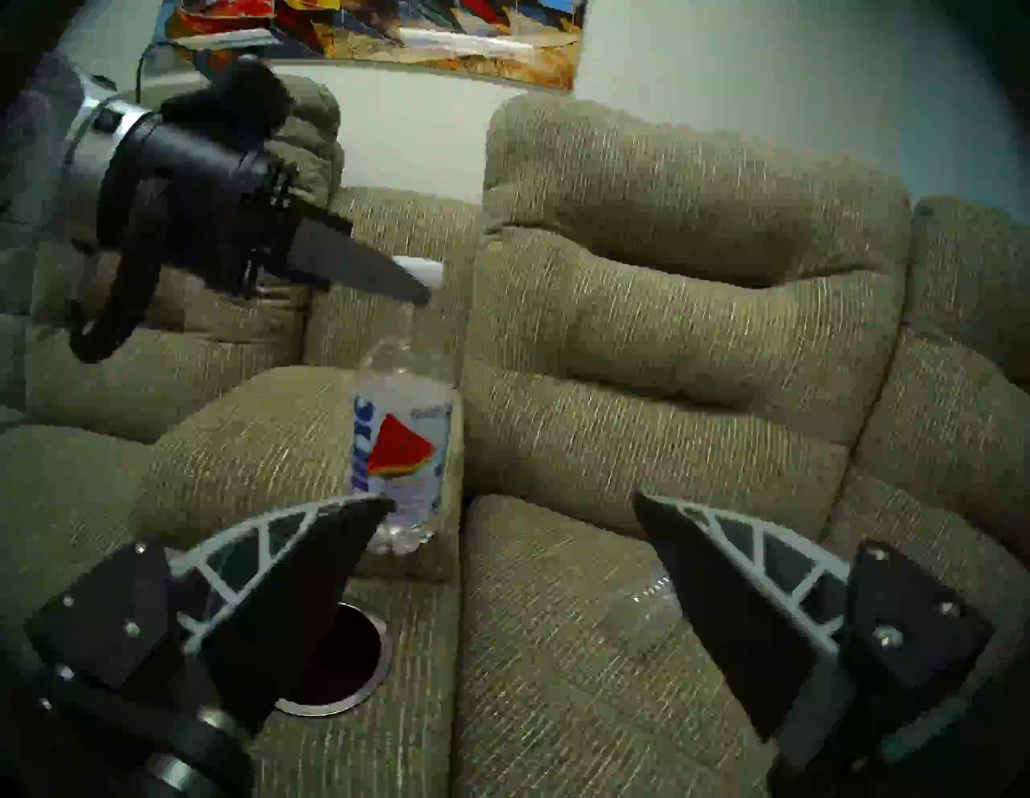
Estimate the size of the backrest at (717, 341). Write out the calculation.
Physical size ~ 63.7 cm
Edges: (473, 287), (882, 378)
Apparent size = sqrt((882 - 473)**2 + (378 - 287)**2) = 419 px
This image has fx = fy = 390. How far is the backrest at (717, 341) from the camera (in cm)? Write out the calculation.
Depth = focal length * physical size / apparent size = 390 * 63.7 / 419 = 59.3 cm
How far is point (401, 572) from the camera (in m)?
0.343
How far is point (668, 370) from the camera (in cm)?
56.4
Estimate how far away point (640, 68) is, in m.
0.871
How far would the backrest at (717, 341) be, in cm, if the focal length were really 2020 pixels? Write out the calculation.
Depth = focal length * physical size / apparent size = 2020 * 63.7 / 419 = 307.1 cm
